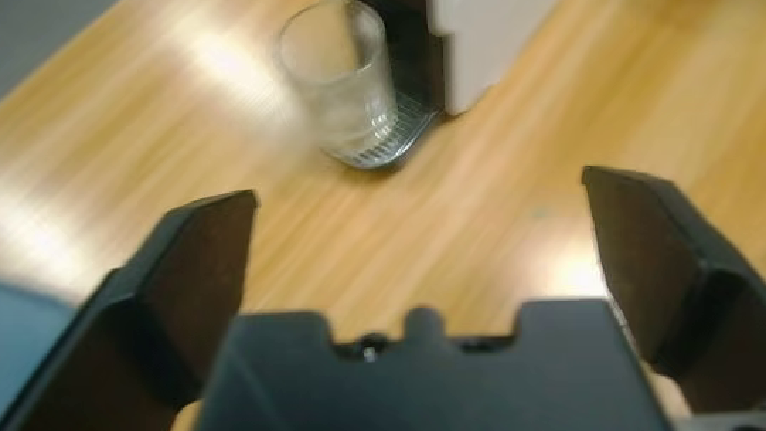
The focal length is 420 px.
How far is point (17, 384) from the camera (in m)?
0.309
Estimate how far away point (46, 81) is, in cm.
43.5
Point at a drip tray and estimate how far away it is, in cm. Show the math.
Position in the image: (416, 116)
Edge pixels: (357, 168), (422, 104)
Span in the image = √((422 − 357)² + (168 − 104)²) = 91 px
Actual span ≈ 7.7 cm
Depth = focal length × actual span / span in the image = 420 × 7.7 / 91 = 35.5 cm
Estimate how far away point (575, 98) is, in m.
0.373
